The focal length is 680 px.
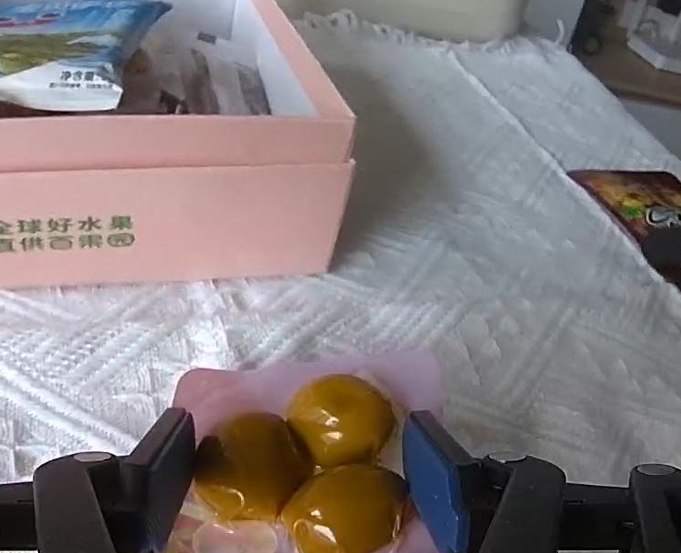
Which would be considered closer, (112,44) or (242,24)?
(112,44)

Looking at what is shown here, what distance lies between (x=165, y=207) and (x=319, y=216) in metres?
0.055

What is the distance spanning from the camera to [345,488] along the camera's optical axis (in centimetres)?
12.5

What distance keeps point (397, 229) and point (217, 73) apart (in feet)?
0.349

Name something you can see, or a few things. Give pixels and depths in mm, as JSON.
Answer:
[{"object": "blue-white snack bag", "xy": [18, 62], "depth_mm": 204}, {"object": "open pink box", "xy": [60, 199], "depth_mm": 201}]

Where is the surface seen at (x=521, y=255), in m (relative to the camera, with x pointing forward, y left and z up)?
(0.303, -0.082, 0.010)

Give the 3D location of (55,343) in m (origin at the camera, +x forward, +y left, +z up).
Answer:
(0.198, 0.088, -0.021)

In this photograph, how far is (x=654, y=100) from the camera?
4.632ft

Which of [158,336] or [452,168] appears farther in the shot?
[452,168]

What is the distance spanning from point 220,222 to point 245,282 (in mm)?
30

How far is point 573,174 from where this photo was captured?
376 mm

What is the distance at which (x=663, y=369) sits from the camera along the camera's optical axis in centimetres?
25.5

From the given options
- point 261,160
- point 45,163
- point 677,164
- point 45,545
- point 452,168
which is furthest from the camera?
point 677,164

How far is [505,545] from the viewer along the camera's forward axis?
0.078 m

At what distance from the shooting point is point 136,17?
269mm

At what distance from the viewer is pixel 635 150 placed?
1.414ft

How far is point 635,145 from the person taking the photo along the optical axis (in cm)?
44.1

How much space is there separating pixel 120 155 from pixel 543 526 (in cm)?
16.6
